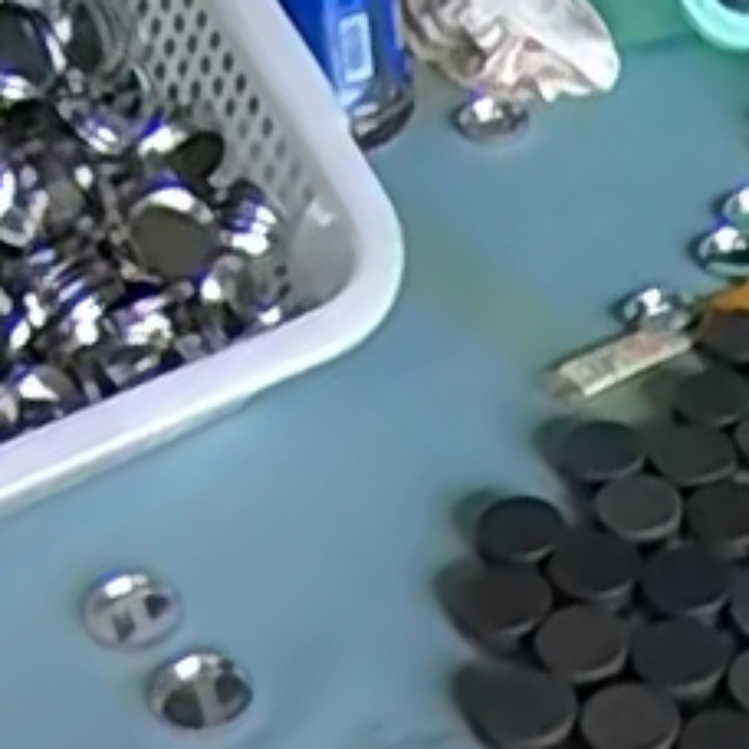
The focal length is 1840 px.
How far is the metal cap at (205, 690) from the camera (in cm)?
64.7
